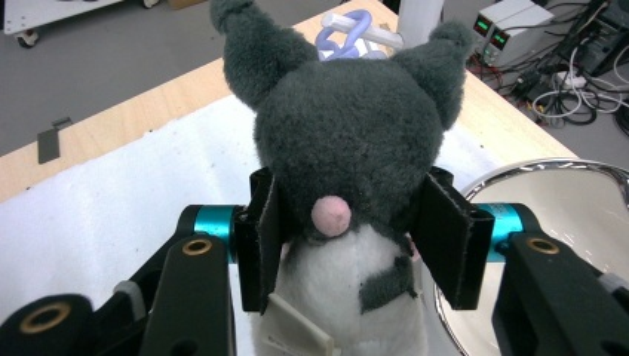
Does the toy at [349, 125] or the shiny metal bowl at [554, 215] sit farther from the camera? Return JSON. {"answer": "shiny metal bowl"}
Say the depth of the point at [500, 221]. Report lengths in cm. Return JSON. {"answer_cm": 7.7}
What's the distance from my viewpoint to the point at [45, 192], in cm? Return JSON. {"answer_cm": 30.2}
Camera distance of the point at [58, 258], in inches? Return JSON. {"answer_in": 10.6}
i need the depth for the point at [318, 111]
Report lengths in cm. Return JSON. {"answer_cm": 7.2}
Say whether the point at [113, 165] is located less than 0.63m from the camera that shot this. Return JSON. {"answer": true}
